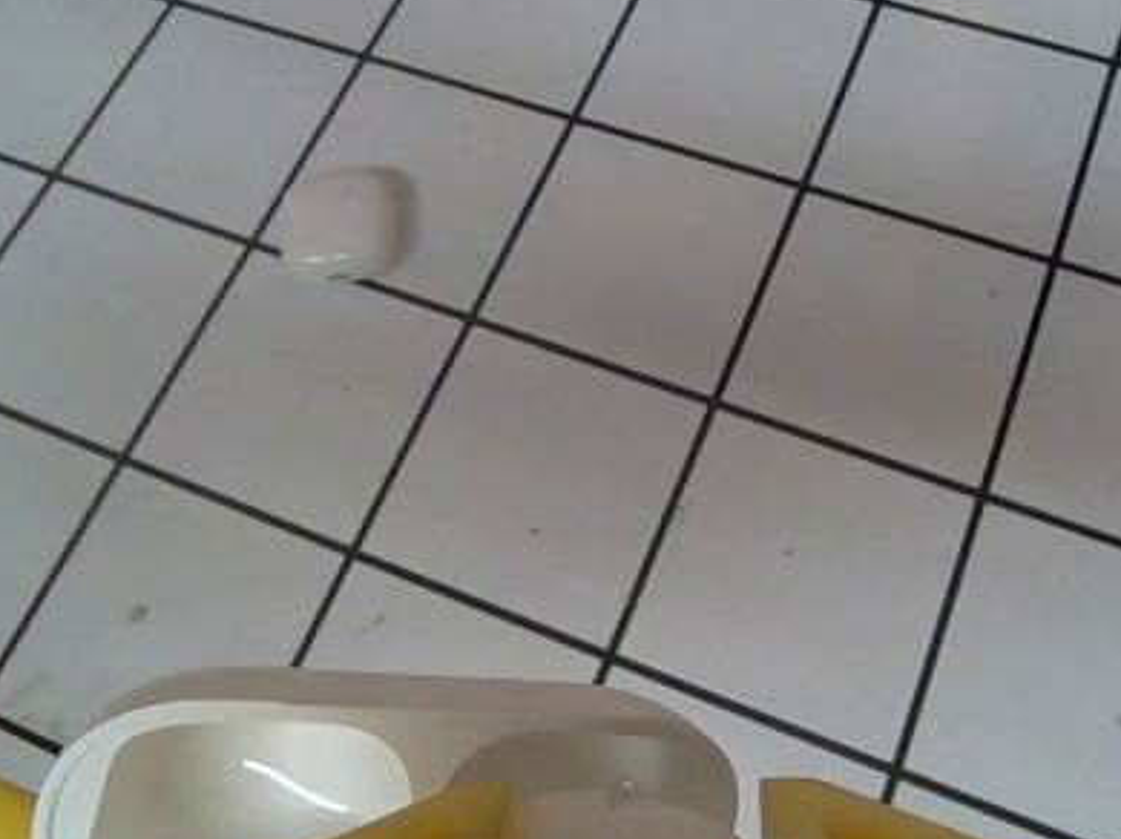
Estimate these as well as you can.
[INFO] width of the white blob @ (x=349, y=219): 0.054 metres
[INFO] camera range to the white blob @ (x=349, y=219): 0.451 metres
